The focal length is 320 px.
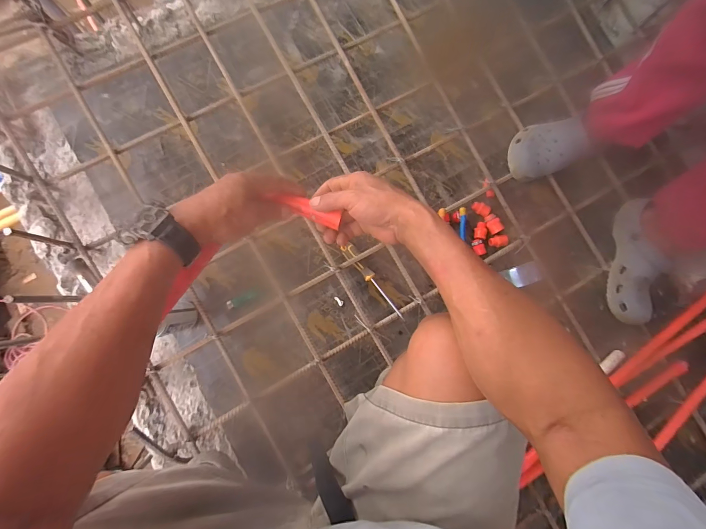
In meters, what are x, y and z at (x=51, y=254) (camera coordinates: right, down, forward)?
(-0.658, -0.021, 0.703)

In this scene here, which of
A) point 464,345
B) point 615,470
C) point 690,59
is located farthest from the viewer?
point 690,59

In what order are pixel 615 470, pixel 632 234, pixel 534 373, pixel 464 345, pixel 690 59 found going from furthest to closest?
pixel 632 234, pixel 690 59, pixel 464 345, pixel 534 373, pixel 615 470

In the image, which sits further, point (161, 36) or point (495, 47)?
point (495, 47)

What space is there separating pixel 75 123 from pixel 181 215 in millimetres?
696

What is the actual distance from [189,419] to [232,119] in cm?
70.3

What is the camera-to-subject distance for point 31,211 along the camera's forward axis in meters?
0.71

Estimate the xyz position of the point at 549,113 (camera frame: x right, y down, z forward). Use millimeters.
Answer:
(512, -394, 839)

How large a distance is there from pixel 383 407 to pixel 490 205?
64.5cm

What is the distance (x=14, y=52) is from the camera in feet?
2.54

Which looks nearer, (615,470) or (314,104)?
(615,470)

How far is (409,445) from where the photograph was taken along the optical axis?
13.70 inches

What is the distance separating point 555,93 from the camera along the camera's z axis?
0.84 metres

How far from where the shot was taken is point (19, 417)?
211 mm

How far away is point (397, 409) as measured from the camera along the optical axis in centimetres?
36.4

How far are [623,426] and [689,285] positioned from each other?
837 millimetres

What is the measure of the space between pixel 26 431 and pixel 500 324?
1.171 feet

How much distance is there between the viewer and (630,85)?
61.4 centimetres

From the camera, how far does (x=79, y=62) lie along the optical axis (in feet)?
2.60

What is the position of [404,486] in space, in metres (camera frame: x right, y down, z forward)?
(0.057, 0.244, 0.355)

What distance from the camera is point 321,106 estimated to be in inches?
31.87

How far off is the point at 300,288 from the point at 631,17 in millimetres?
1157

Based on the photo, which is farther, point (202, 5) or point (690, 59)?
point (202, 5)
